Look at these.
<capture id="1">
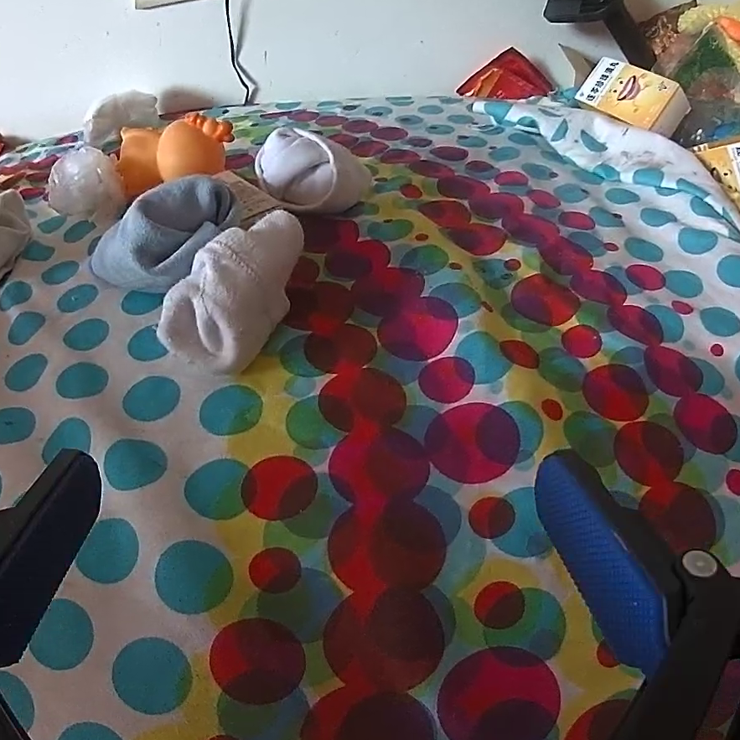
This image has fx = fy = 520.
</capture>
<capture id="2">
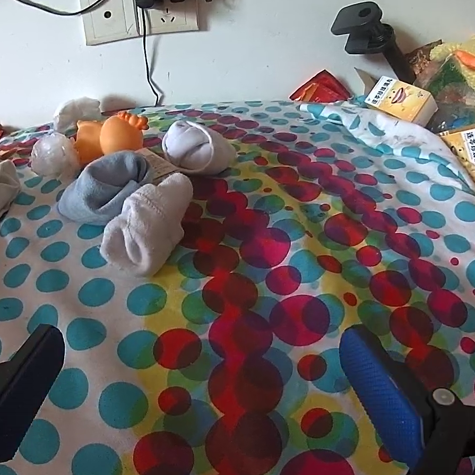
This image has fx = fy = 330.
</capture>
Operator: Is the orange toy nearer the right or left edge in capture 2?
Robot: left
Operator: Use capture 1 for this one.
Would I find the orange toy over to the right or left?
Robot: left
